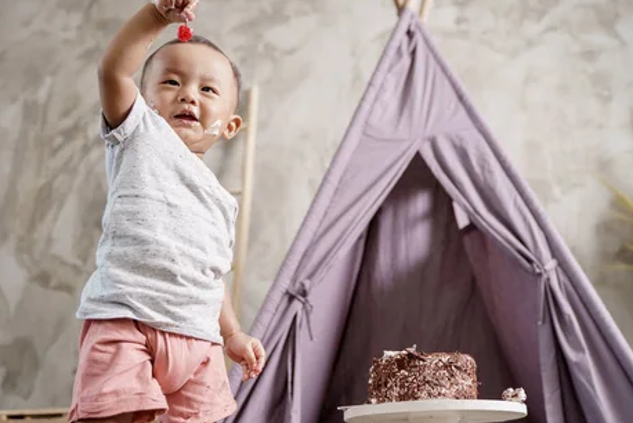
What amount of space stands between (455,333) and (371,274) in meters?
0.31

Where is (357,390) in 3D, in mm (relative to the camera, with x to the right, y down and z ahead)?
(124, 543, 2406)

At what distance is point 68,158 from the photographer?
339 cm

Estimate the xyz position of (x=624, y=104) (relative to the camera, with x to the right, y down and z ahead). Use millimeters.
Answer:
(1136, -396, 2924)

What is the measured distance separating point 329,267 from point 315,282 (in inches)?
2.4

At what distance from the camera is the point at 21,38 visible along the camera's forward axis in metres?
3.65

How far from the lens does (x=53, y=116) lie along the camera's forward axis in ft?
11.4

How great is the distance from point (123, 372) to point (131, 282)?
137mm

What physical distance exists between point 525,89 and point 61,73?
78.8 inches

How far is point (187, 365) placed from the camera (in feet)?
4.02

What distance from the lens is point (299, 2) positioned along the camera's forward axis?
3349mm

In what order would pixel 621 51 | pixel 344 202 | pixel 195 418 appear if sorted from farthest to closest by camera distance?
1. pixel 621 51
2. pixel 344 202
3. pixel 195 418

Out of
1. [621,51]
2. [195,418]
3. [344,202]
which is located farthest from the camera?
[621,51]

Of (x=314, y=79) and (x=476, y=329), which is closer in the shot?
(x=476, y=329)

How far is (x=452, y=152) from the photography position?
2149 mm

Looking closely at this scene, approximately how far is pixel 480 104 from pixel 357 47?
1.83 ft

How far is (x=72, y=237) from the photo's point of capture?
3.28 m

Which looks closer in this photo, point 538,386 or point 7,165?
point 538,386

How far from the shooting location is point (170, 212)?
1259 mm

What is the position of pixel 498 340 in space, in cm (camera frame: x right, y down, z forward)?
(54, 39, 237)

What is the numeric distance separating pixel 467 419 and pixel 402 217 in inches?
29.7

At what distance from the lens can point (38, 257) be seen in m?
3.31

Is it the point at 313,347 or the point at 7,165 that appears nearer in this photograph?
the point at 313,347
